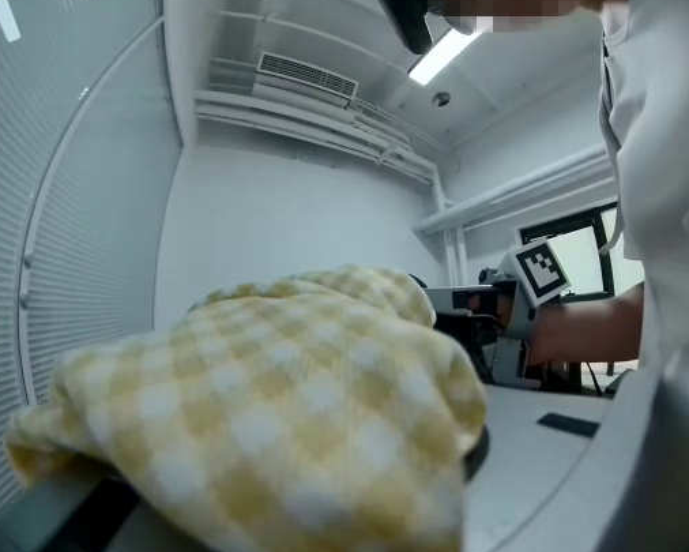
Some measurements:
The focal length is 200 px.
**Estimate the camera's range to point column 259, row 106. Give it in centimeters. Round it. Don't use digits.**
One hundred thirty-one centimetres

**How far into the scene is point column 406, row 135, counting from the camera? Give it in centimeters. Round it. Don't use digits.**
Two hundred nineteen centimetres

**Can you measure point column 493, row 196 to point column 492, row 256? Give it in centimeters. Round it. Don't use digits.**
Seventy-four centimetres

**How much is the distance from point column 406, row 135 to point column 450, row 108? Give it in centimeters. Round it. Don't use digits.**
Sixty-six centimetres

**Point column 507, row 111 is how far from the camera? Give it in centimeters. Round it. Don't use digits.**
One hundred sixty centimetres

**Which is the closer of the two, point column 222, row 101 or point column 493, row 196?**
Point column 222, row 101

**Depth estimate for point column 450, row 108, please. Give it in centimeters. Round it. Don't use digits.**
One hundred eighty-nine centimetres

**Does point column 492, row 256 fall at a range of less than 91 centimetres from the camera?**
No

